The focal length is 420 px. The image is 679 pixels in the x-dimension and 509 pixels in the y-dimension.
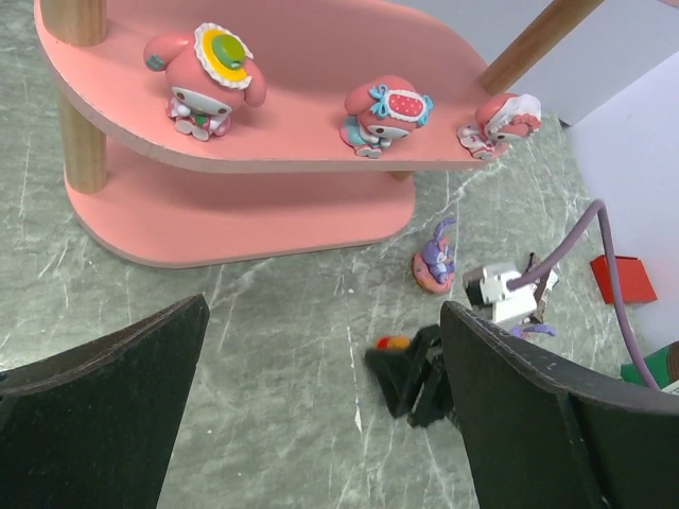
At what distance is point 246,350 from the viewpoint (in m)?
0.40

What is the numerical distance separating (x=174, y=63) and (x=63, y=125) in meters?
0.15

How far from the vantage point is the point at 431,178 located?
628mm

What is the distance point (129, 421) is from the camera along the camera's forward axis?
0.10 metres

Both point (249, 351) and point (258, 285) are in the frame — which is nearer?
point (249, 351)

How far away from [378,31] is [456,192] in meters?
0.33

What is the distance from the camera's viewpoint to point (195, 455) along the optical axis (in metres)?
0.35

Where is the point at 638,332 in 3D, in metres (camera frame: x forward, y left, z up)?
(0.753, -0.550, -0.138)

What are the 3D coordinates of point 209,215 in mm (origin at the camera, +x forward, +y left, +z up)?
(406, 126, 41)

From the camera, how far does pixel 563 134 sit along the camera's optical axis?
2.946ft

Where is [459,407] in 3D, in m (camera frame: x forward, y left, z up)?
(0.123, -0.036, -0.045)

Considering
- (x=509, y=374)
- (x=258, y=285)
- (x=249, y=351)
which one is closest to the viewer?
(x=509, y=374)

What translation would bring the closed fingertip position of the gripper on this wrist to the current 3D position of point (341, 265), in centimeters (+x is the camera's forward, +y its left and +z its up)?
(34.1, -1.0, 0.8)

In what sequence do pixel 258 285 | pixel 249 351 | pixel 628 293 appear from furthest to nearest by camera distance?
pixel 628 293 > pixel 258 285 > pixel 249 351

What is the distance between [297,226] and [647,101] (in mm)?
789

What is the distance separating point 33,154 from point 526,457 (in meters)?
0.46

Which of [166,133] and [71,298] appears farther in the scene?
[71,298]

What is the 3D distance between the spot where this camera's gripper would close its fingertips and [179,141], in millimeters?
143

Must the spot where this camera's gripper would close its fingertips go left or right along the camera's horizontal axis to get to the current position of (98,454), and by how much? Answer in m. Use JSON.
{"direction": "left", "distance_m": 0.043}

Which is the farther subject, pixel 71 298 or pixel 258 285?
pixel 258 285

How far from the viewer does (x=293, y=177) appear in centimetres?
47.1

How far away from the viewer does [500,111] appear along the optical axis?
12.35 inches

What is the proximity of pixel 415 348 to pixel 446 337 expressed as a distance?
220mm

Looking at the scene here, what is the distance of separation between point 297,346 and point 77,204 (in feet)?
0.78

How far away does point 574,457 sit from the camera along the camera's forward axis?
0.06 m

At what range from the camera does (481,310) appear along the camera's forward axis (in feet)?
1.05

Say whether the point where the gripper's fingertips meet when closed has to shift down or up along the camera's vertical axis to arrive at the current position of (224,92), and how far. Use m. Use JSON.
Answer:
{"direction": "up", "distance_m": 0.099}
